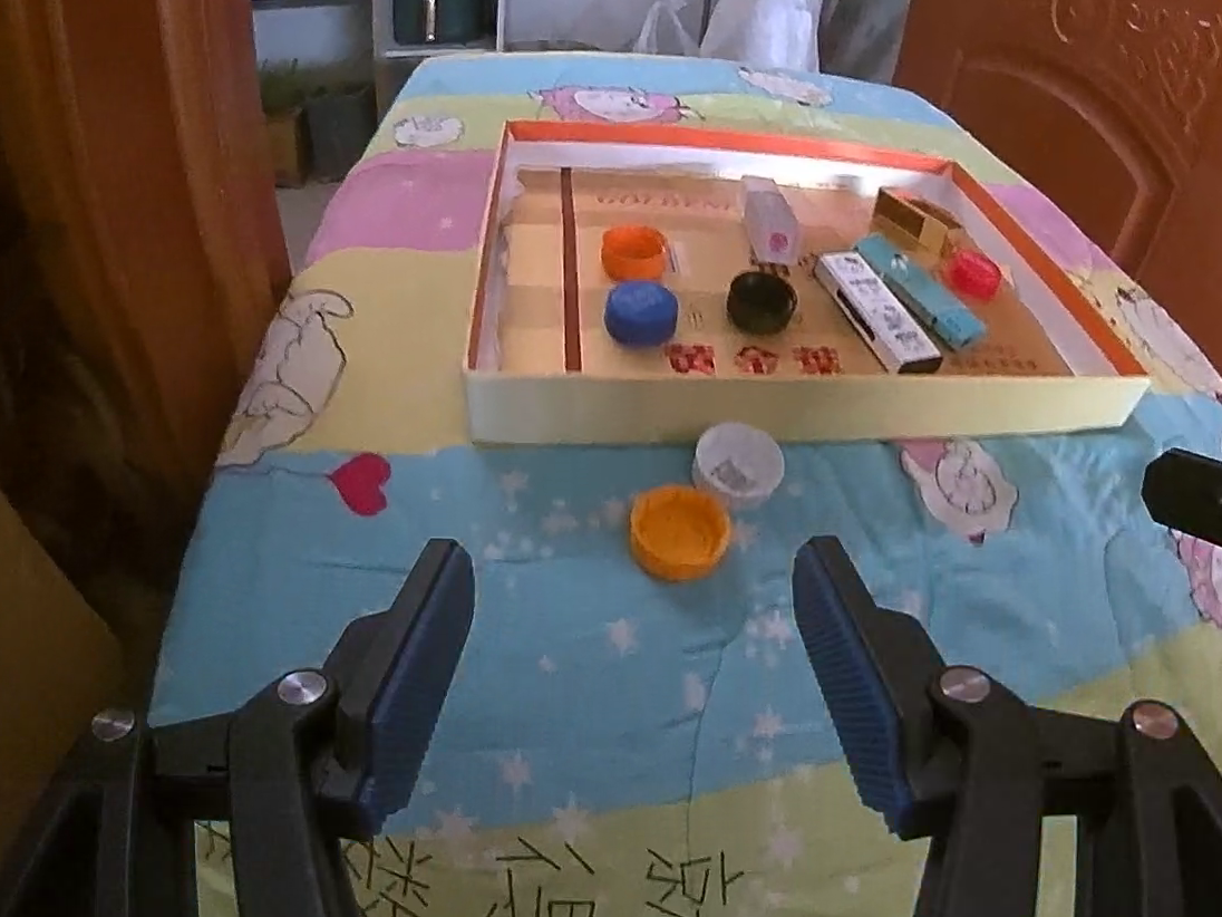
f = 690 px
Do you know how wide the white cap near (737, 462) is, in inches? Just about 1.2 inches.
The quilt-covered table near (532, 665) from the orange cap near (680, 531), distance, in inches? Looks like 2.4 inches.
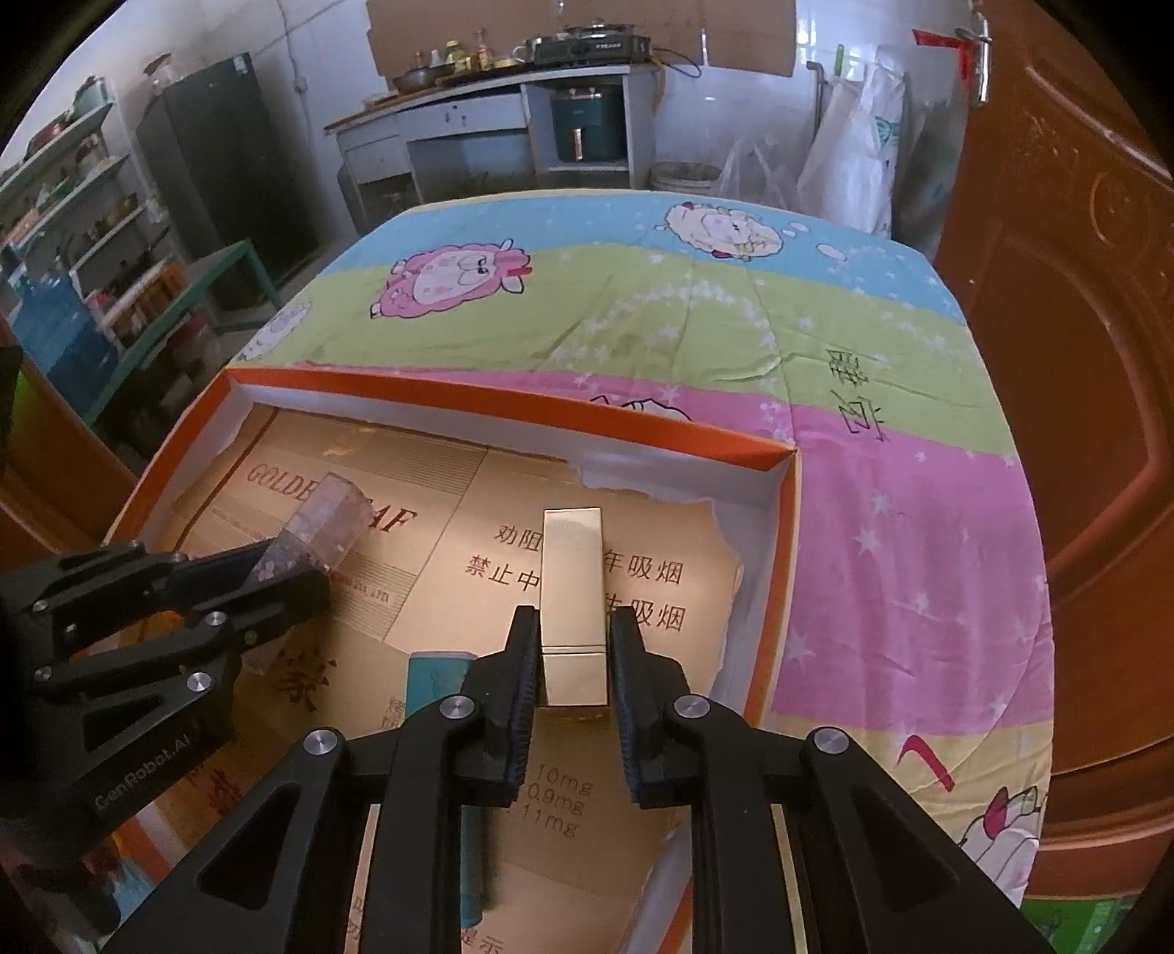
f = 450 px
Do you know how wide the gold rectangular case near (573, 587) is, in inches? Just about 0.7 inches.
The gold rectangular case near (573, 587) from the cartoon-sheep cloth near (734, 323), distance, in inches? Looks like 6.7 inches.
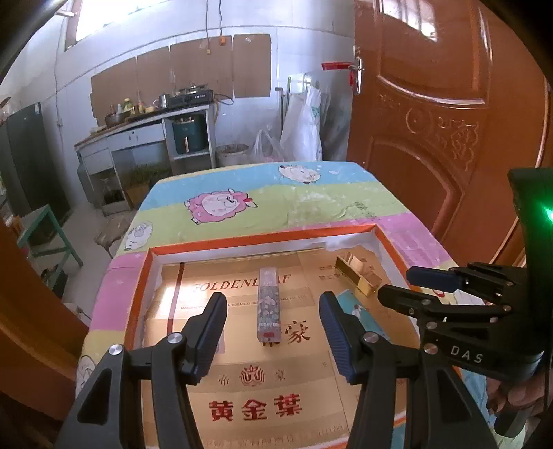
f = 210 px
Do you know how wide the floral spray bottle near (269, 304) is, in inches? Just about 0.8 inches.
